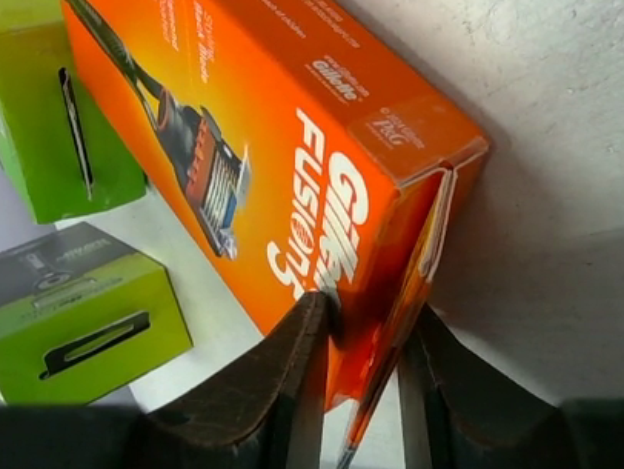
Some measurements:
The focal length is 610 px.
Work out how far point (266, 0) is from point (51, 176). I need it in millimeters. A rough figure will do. 182 millimetres
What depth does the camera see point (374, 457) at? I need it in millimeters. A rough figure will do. 215 millimetres
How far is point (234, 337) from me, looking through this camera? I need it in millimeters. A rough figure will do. 296 millimetres
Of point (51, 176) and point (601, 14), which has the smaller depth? point (601, 14)
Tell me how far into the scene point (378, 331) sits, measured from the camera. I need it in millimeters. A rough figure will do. 135 millimetres
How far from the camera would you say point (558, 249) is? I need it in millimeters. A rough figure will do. 113 millimetres
